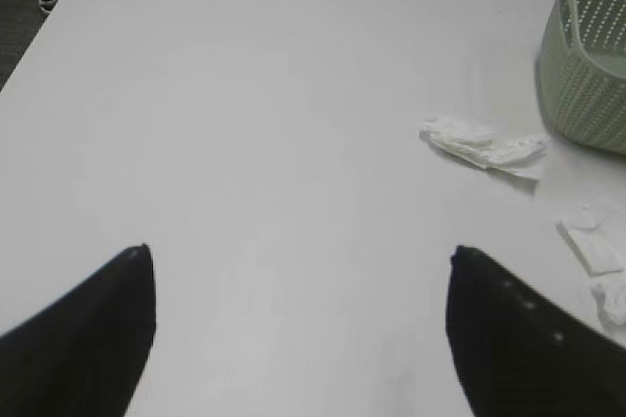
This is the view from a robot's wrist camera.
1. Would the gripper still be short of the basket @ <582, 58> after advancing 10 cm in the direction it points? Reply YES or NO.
YES
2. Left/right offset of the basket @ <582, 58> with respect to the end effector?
right by 212 mm
